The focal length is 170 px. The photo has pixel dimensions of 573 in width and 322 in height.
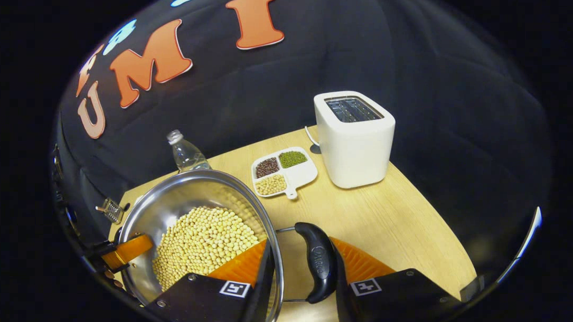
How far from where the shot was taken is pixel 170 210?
0.218m

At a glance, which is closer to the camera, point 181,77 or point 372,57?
point 181,77

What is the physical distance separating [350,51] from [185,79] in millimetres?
602

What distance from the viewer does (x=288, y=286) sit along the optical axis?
19.1 centimetres

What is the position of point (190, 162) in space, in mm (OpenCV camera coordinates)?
(-186, 1, 289)

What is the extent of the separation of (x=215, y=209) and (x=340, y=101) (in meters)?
0.348

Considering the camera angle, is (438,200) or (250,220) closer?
(250,220)

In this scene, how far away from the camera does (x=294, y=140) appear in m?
0.524

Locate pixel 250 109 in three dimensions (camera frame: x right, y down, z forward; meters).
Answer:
(-0.134, -0.214, 0.578)

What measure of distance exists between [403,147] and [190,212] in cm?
75.9

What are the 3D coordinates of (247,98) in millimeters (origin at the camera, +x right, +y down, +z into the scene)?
(-139, -251, 550)

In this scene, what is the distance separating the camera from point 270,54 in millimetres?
459

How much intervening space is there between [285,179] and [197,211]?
206 mm

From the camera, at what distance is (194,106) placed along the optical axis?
504mm

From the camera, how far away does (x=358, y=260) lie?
0.087 meters

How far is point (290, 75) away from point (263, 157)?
0.345 m

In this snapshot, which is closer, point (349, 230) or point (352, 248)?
point (352, 248)

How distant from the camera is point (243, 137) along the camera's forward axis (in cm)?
64.9

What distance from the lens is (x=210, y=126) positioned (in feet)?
1.886

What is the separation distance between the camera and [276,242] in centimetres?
11.5

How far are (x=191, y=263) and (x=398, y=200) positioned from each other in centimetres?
37.4

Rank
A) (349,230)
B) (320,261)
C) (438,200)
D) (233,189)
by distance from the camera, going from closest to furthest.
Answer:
1. (320,261)
2. (233,189)
3. (349,230)
4. (438,200)

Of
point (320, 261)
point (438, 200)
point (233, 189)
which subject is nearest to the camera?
point (320, 261)
